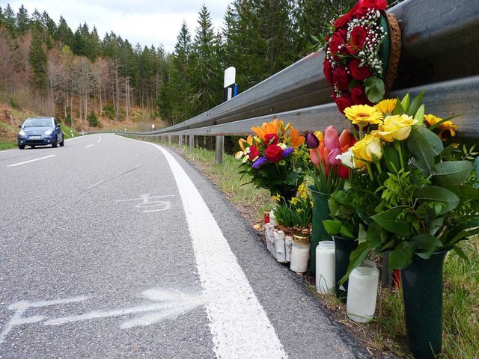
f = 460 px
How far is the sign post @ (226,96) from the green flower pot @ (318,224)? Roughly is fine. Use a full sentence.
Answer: The straight-line distance between the sign post @ (226,96) and the green flower pot @ (318,224) is 352 cm.
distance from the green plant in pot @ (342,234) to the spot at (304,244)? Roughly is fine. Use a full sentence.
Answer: The vector from the green plant in pot @ (342,234) to the spot at (304,244) has a length of 30 cm.
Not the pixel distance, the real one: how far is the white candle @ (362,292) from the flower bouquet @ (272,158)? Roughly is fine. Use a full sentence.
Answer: Taking depth into account, the white candle @ (362,292) and the flower bouquet @ (272,158) are 72 cm apart.
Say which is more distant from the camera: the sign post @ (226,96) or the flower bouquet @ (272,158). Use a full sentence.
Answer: Between the sign post @ (226,96) and the flower bouquet @ (272,158), the one lying at greater depth is the sign post.
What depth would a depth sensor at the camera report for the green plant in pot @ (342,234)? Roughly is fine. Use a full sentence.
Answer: The green plant in pot @ (342,234) has a depth from the camera of 128 cm.
